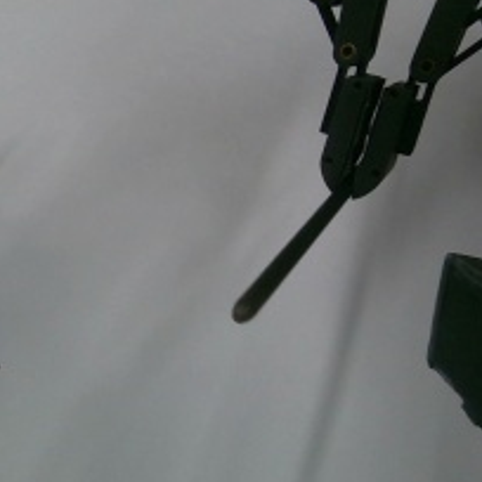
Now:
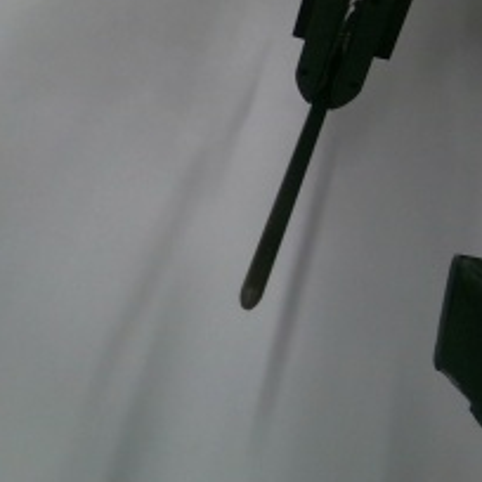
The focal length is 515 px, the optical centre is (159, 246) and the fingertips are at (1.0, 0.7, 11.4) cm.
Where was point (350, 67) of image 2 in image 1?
[372, 156]
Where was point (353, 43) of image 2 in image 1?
[374, 134]
